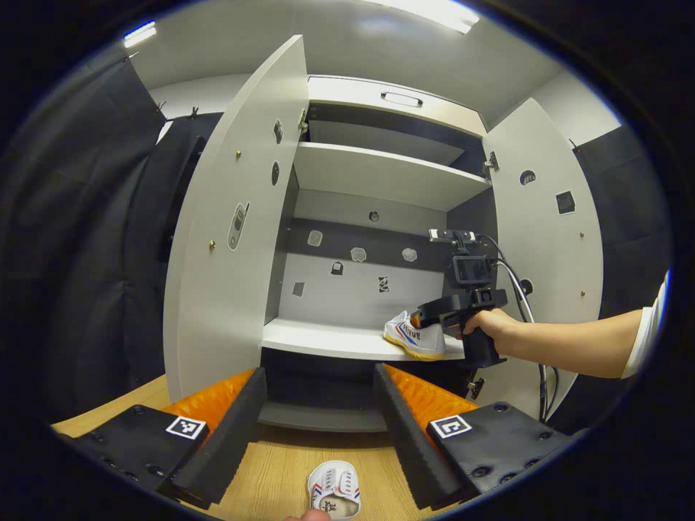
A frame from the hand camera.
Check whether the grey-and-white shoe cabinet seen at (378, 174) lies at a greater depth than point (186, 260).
yes

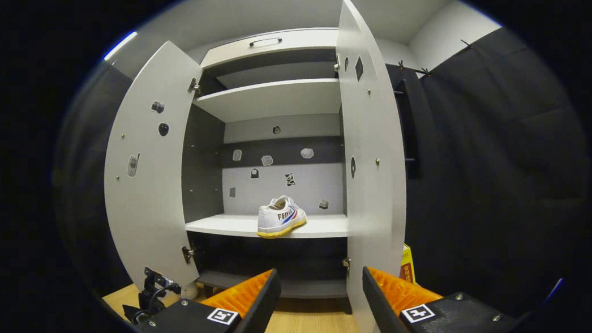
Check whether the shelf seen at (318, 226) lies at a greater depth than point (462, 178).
no

